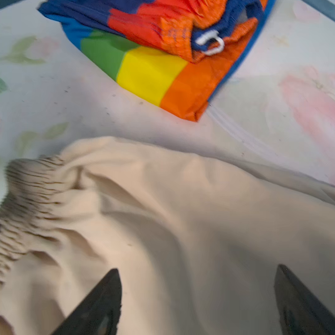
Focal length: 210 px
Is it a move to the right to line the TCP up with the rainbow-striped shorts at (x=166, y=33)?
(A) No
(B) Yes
A
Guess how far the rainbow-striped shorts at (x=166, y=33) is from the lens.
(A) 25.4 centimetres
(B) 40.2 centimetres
A
